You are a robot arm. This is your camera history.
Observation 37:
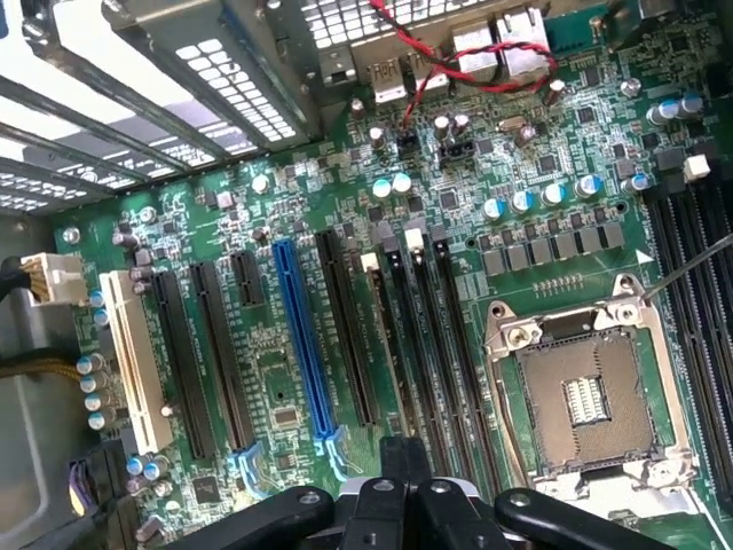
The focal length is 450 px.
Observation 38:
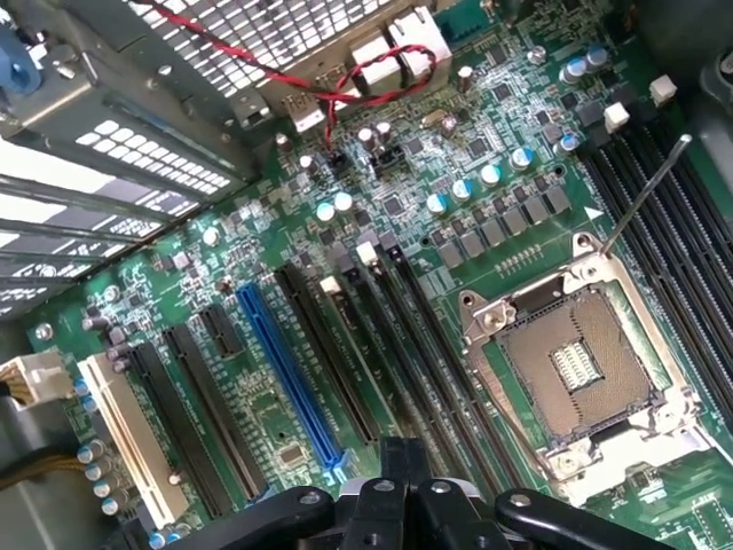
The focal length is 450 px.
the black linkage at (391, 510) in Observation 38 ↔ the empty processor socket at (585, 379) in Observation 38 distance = 146 mm
